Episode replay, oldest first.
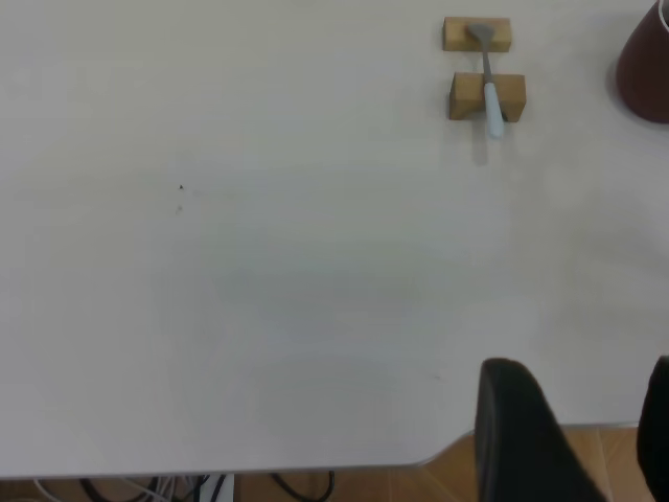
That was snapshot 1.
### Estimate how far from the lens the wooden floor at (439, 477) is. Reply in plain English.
Approximately 1202 mm.

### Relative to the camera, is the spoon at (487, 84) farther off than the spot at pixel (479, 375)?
yes

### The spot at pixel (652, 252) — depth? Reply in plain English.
520 mm or so.

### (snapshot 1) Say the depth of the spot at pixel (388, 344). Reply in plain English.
Depth: 487 mm.

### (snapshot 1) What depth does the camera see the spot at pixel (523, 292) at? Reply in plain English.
Depth: 506 mm.

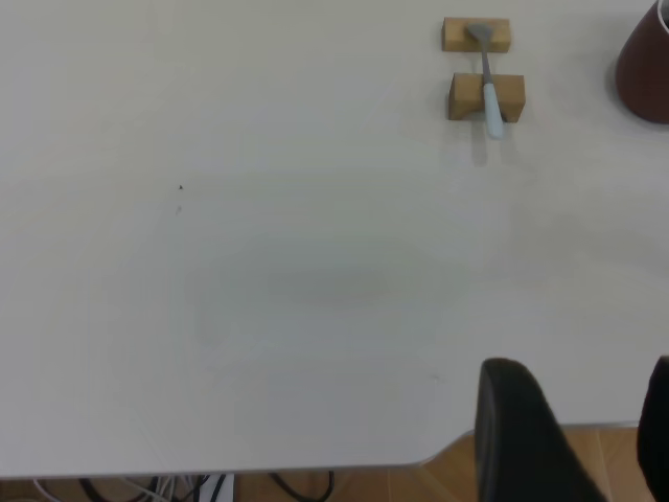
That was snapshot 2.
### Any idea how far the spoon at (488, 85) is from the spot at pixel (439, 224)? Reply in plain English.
The distance is about 128 mm.

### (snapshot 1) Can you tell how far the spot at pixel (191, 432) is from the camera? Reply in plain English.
That's 459 mm.

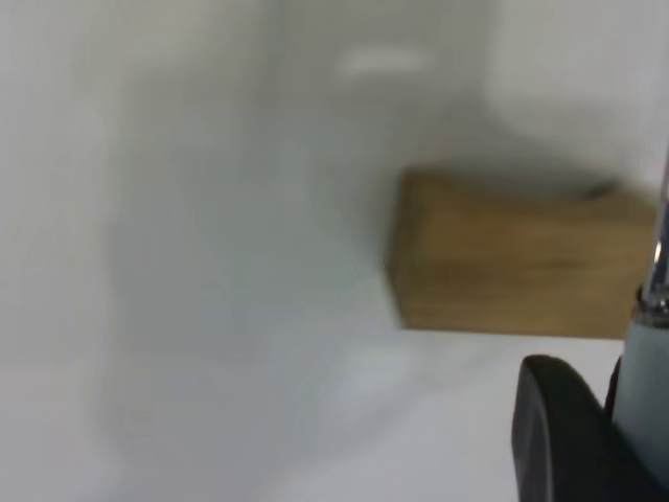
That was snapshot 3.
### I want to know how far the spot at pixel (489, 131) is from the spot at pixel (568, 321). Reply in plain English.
Approximately 56 mm.

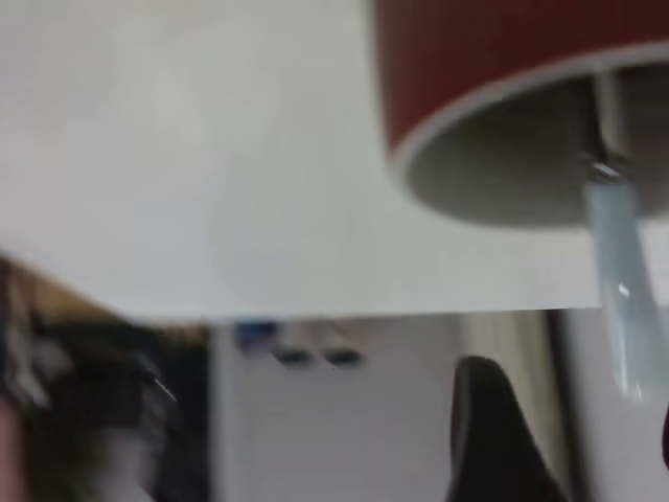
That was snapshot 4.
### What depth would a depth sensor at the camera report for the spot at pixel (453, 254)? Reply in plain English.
I'd estimate 531 mm.

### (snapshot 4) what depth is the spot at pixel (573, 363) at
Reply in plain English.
I'd estimate 1251 mm.

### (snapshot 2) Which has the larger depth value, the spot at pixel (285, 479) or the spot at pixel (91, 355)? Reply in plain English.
I'd go with the spot at pixel (285, 479).

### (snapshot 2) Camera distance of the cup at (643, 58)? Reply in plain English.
Maybe 540 mm.

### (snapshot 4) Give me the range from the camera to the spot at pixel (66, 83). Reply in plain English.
Somewhere near 278 mm.

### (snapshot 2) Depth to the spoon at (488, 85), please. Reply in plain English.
I'd say 548 mm.

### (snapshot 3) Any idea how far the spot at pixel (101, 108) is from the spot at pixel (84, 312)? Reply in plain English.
That's roughly 60 mm.

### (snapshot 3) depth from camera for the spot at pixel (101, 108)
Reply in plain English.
I'd estimate 164 mm.

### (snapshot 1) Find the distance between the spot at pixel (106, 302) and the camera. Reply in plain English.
502 mm or so.

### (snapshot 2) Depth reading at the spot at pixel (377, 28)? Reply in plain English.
Roughly 629 mm.

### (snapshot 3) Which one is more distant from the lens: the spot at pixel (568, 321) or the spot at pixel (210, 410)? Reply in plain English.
The spot at pixel (210, 410), it's more distant.

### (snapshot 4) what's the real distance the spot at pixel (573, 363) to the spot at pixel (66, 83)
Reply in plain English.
About 1160 mm apart.

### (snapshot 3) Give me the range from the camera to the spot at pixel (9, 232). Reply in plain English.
Its depth is about 175 mm.

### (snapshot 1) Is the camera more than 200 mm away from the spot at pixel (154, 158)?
yes

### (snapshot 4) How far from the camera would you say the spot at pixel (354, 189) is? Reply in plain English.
397 mm from the camera.

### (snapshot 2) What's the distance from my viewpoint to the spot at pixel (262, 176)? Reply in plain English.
I'd estimate 554 mm.

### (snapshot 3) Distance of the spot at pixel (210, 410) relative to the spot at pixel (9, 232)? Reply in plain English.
About 79 mm, straight-line.

